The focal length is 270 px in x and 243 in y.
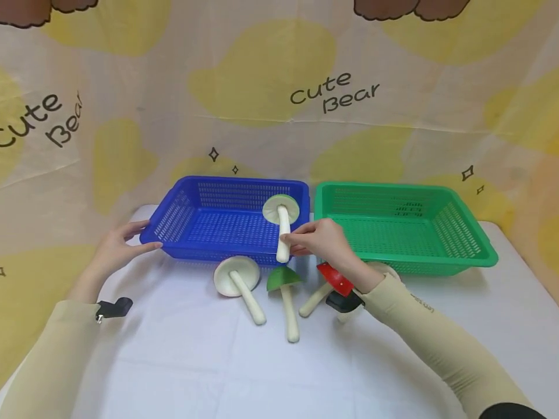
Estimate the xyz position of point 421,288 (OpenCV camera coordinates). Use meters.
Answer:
(0.329, 0.204, 0.637)

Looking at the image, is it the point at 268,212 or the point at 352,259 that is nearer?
the point at 352,259

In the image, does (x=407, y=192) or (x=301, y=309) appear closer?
(x=301, y=309)

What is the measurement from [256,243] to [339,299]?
0.308 meters

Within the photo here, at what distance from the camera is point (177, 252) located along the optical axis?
26.34 inches

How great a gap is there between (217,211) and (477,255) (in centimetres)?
63.0

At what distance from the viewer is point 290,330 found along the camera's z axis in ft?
1.657

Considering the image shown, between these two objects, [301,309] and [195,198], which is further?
[195,198]

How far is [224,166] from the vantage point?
28.63 inches

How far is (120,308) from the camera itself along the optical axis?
0.475 metres

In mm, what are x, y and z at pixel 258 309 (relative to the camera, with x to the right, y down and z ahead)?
(-42, 217, 539)

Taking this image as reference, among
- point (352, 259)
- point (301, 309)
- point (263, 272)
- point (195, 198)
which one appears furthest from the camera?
point (195, 198)

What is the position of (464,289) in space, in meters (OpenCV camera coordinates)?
(0.420, 0.202, 0.622)

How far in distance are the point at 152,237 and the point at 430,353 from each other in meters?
0.540

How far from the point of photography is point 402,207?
0.744 meters

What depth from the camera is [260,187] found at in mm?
753

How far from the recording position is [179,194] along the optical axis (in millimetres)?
723

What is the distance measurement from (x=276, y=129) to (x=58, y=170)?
440 millimetres

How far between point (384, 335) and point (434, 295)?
0.200 meters

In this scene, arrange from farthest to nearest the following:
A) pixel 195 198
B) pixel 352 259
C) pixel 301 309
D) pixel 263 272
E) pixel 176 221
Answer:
pixel 195 198, pixel 176 221, pixel 263 272, pixel 301 309, pixel 352 259

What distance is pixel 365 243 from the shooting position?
2.293 feet

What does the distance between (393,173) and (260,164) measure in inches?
13.50

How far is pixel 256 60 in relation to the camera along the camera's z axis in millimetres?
535
